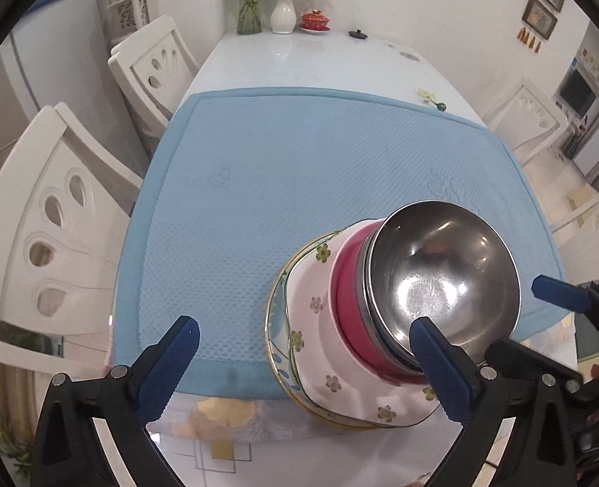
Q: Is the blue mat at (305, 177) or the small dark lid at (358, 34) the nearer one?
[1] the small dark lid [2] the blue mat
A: 2
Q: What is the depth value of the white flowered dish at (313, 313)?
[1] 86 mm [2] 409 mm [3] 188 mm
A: 3
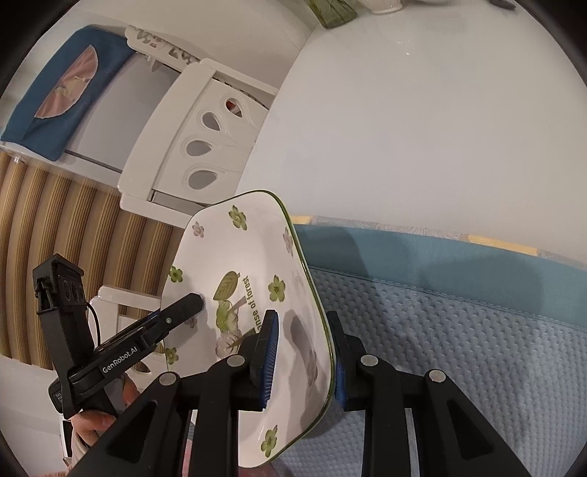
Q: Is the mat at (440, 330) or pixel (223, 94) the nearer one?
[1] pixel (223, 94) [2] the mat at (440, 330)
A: 2
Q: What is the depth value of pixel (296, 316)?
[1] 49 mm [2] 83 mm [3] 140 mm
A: 3
